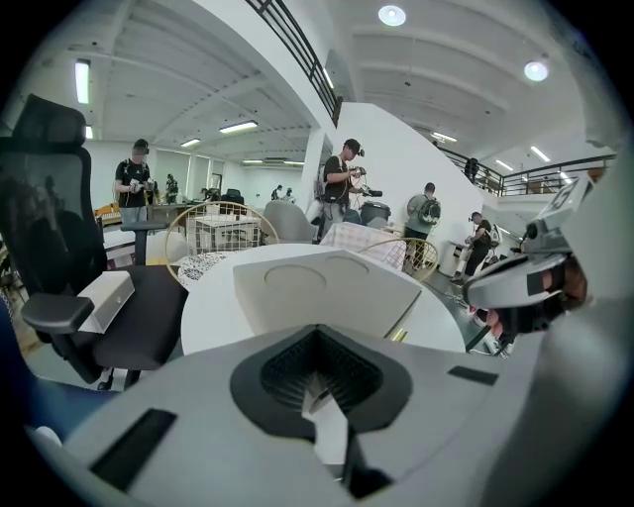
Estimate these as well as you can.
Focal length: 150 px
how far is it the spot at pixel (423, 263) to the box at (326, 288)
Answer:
11.7 feet
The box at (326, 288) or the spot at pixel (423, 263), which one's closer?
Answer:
the box at (326, 288)
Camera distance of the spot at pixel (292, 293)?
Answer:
0.5 feet
